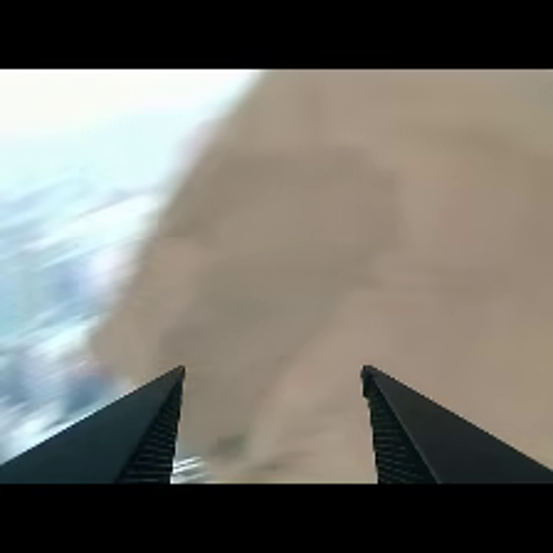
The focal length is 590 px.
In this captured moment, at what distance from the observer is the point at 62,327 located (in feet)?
1.322

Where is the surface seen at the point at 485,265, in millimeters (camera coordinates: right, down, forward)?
(143, -13, 374)

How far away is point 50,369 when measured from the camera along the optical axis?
1.307 ft

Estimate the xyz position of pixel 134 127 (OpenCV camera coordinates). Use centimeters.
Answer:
(-8.9, -11.5, 42.7)

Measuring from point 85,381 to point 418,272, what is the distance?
229 mm

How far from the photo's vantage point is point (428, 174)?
15.35 inches

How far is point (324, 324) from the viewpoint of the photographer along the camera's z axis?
14.93 inches

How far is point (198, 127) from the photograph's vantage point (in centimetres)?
42.1

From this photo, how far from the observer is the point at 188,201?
0.409 m

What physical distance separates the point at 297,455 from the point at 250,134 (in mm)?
217

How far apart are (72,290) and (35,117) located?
136 mm

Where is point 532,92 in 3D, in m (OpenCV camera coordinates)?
(0.181, -0.128, 0.391)

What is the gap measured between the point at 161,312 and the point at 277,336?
0.079 meters

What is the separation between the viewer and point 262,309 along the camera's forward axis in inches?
15.21

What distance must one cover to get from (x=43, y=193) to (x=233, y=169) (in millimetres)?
138

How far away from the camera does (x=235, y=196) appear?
1.329 ft

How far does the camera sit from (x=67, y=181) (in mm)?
424

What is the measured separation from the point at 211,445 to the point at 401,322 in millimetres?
143
